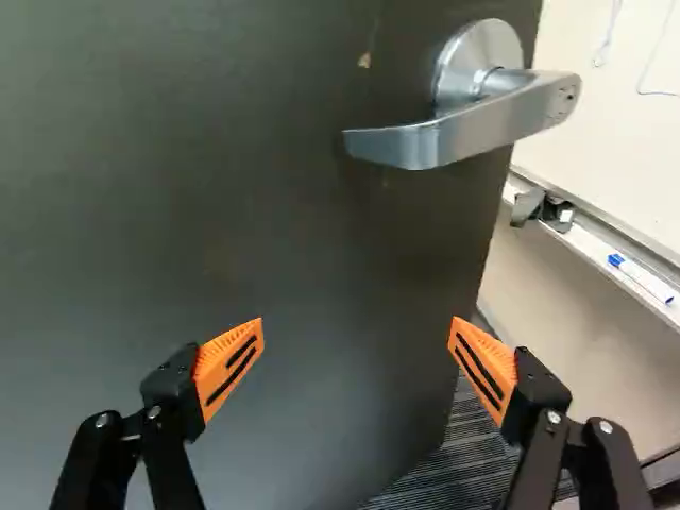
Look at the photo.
Tell me the distance from the viewpoint to the spot at pixel (x=255, y=225). A rough figure will do. Reply in plain English.
The image puts the spot at pixel (x=255, y=225) at a depth of 32 centimetres.
Tell me how far into the scene the spot at pixel (x=239, y=154) sits, measured from the camera. A rough figure will do. Reply in plain English.
The distance from the camera to the spot at pixel (x=239, y=154) comes out to 28 centimetres.
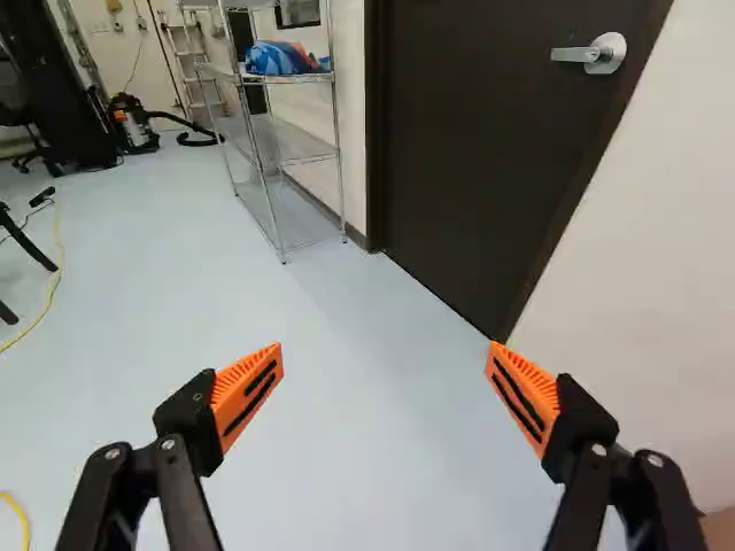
Tell me the distance from the viewpoint to the spot at pixel (x=276, y=26). A rough figure will do. Reply in plain English.
The image puts the spot at pixel (x=276, y=26) at a depth of 136 centimetres.
Tell me how far into the scene the spot at pixel (x=79, y=83) sits, measured from the camera. A rough figure will do. Reply in plain English.
The distance from the camera to the spot at pixel (x=79, y=83) comes out to 231 centimetres.
